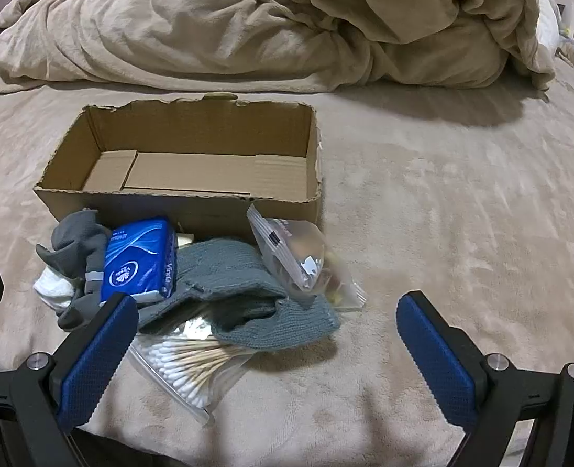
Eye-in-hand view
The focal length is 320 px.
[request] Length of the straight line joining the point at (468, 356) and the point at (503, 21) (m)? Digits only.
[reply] 0.536
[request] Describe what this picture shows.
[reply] A gripper's two blue-padded fingers reach towards an open cardboard box and a pile of grey cloth, a blue packet and clear plastic bags on a pale fabric surface, with bunched-up beige fabric behind.
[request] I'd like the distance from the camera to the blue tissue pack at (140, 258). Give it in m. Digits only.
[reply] 0.217
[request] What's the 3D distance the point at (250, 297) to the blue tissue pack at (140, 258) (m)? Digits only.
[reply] 0.087
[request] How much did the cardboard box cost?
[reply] The photo can't show that.
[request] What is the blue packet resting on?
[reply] The blue packet is resting on grey cloth.
